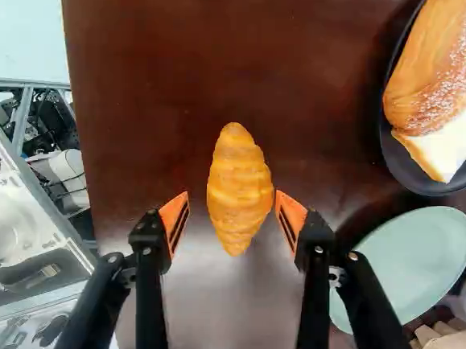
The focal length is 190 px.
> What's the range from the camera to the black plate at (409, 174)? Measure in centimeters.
24.2 cm or so.
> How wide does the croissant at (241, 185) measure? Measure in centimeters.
Best guess: 6.6 cm.
